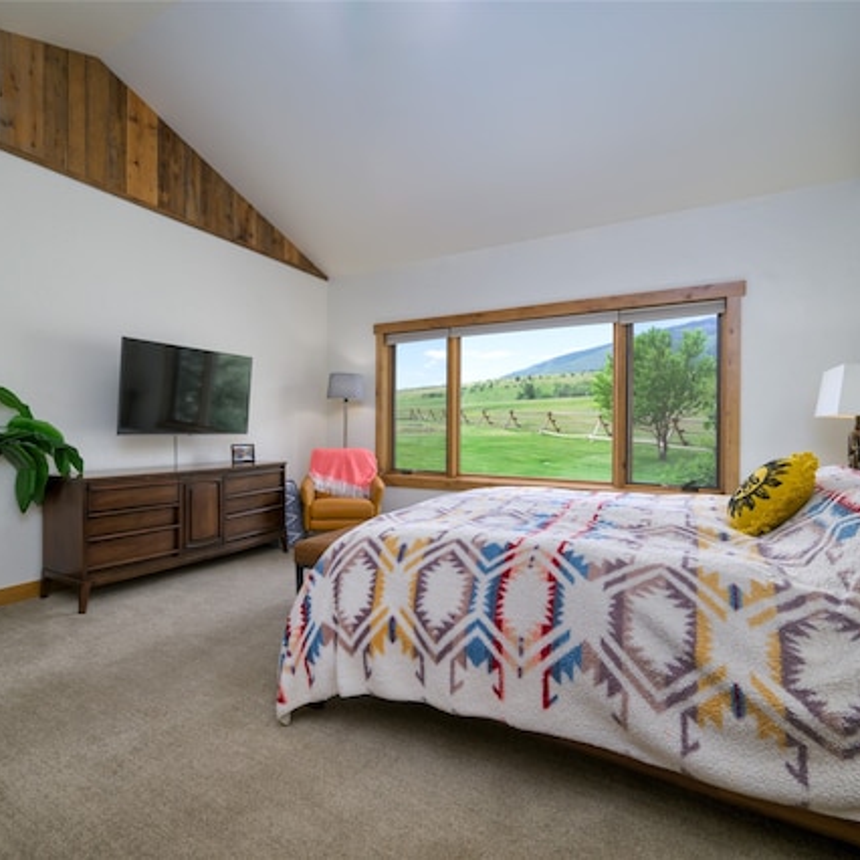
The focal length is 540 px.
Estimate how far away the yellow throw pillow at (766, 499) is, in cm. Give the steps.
Opposite edges: (730, 527), (817, 458)
True size ≈ 38.0 cm
Size in pixels = sqrt((817 - 730)^2 + (527 - 458)^2) = 111 px
Distance from the camera = focal length * true size / size in pixels = 540 * 38.0 / 111 = 184.9 cm
